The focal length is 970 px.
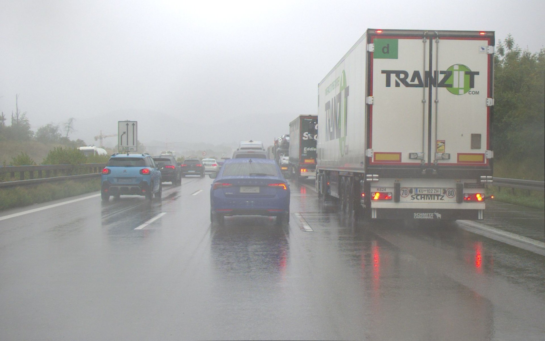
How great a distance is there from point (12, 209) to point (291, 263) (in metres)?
10.5

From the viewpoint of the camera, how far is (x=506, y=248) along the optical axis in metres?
19.2

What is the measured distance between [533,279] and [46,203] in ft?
52.6

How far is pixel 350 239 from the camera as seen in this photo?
19347mm

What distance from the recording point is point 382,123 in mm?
19397

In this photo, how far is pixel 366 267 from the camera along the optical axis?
19406 mm

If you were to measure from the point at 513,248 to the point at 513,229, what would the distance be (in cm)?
38

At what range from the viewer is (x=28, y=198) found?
2824 cm

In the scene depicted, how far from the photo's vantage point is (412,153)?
761 inches

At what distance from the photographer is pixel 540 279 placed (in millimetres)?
19026

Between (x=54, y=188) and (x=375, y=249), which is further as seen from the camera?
(x=54, y=188)

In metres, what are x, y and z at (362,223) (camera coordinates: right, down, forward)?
(1.84, 1.12, 19.44)

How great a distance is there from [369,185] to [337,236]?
3.96 feet

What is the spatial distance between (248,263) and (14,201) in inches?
364

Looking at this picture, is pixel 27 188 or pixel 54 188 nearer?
pixel 27 188

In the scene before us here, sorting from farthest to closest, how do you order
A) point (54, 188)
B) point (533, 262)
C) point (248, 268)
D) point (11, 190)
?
point (54, 188) > point (11, 190) > point (248, 268) > point (533, 262)

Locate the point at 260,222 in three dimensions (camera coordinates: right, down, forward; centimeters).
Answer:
(-21, 114, 2037)

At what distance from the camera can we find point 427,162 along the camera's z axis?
1938 centimetres

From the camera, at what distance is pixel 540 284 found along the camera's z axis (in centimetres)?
1902

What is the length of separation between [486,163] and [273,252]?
473 cm

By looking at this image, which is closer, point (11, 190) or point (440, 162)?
point (440, 162)

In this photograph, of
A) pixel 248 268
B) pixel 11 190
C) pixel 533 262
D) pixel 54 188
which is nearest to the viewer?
pixel 533 262

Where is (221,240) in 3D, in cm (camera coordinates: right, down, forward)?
(-103, 154, 2048)
